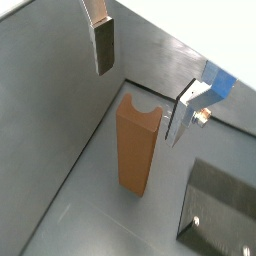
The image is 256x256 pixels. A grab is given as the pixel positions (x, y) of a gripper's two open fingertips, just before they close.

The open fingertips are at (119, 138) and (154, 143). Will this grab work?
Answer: No

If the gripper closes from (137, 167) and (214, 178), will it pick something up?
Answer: No

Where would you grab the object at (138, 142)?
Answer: [[111, 123], [164, 143]]

